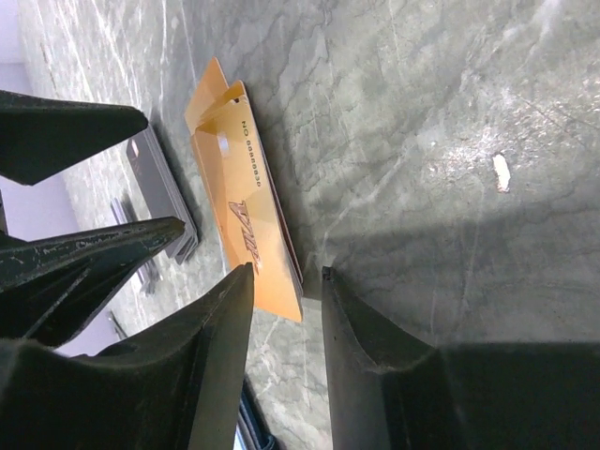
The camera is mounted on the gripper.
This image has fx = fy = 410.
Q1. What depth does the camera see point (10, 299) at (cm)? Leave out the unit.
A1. 16.1

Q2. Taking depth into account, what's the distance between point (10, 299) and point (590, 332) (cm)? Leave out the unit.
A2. 19.2

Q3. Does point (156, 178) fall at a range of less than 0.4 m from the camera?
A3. Yep.

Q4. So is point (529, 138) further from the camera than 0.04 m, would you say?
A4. Yep.

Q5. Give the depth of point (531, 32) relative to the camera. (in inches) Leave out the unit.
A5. 3.0

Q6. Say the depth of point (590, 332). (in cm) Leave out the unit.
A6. 8.4

